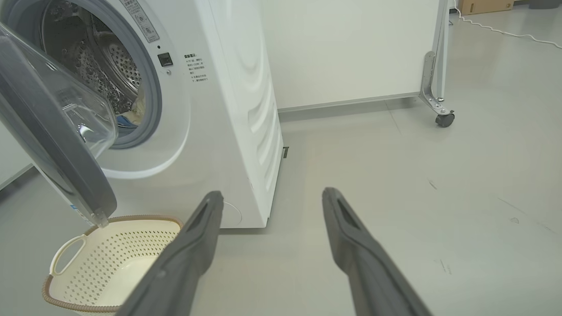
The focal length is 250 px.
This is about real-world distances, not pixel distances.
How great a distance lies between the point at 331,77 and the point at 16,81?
98.8 centimetres

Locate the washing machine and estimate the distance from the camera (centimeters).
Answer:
[233, 98], 48.8 centimeters

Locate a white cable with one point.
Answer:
(535, 40)

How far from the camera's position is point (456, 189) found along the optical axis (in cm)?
69.8

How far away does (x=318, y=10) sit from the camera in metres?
0.93

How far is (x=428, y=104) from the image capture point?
100.9 cm

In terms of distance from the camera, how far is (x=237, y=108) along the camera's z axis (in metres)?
0.51

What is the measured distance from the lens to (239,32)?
0.54 metres

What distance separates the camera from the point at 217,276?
23.49 inches

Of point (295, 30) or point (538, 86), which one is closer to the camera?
point (295, 30)

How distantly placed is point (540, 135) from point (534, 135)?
1.7 cm

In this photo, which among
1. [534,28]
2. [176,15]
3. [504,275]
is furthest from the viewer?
[534,28]

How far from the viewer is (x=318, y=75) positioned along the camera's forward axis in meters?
1.06

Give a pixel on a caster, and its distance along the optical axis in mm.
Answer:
(444,119), 941 mm

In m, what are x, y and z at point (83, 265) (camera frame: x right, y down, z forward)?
(-0.474, 0.258, 0.573)

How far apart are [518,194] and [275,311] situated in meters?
0.68

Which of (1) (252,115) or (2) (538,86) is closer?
(1) (252,115)

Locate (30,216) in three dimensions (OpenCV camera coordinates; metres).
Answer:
(-1.020, 0.237, 0.959)

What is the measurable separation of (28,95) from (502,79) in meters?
1.64

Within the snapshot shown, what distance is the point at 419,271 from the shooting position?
528 mm
